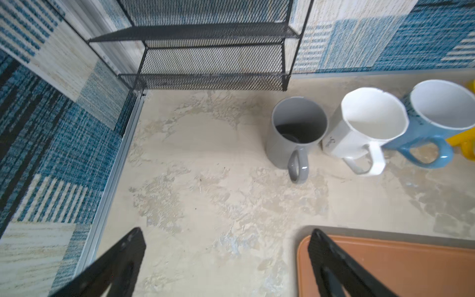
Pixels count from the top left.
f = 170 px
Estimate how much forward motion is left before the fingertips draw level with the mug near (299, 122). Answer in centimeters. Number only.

22.3

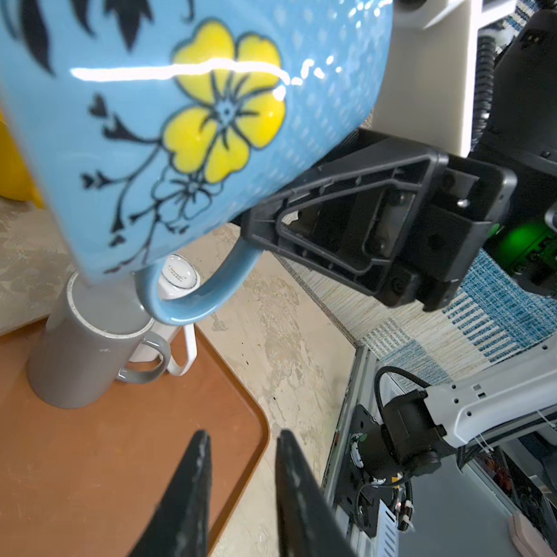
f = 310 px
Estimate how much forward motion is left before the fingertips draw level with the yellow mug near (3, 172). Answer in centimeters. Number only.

32.2

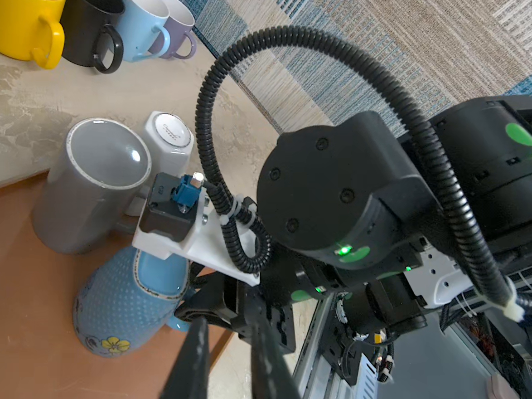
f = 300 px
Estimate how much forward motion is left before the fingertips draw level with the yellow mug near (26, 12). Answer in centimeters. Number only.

33.7

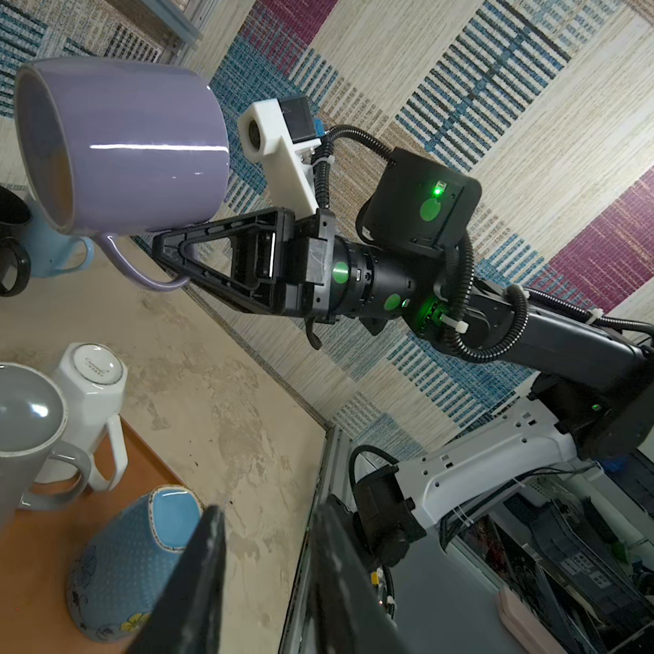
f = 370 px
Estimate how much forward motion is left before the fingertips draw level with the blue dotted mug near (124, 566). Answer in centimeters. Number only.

10.3

